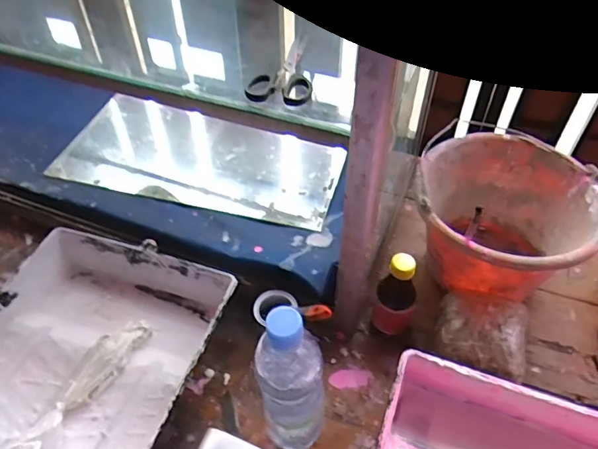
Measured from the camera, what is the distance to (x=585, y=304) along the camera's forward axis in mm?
727

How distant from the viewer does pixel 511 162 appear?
747 mm

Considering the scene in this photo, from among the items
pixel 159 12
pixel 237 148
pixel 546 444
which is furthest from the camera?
pixel 159 12

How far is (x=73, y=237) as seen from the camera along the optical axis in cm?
74.3

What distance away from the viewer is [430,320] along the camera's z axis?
0.68 m

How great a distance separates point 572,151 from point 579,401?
823mm

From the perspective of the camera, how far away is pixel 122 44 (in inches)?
33.32

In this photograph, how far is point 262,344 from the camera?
46.6 centimetres

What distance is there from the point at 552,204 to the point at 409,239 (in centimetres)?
21.8

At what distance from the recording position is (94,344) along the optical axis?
64.5 cm

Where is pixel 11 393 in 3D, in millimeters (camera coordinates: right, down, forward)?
(-352, 207, 602)

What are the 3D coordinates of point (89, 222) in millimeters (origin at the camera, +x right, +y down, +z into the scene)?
(-340, -4, 798)

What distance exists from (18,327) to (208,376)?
27.5 centimetres

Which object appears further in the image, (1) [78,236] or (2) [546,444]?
(1) [78,236]

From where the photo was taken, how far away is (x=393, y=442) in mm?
577

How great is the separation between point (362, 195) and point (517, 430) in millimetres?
379

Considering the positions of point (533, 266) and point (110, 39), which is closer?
point (533, 266)

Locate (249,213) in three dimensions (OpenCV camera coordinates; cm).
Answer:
(-8.3, -1.8, 81.3)

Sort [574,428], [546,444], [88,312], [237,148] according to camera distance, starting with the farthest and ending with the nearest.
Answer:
[237,148]
[88,312]
[546,444]
[574,428]

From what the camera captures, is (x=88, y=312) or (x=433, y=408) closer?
(x=433, y=408)

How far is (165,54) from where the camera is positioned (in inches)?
60.39

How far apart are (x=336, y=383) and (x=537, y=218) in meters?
0.40

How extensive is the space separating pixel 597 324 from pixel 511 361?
0.20 meters
